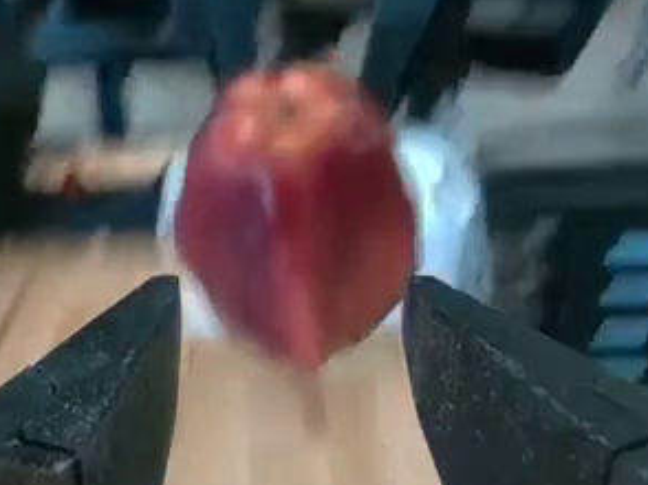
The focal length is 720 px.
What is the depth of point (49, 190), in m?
0.628
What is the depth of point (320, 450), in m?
0.375
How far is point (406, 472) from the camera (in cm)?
35.8
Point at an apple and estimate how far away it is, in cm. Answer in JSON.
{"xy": [294, 221], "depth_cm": 15.1}
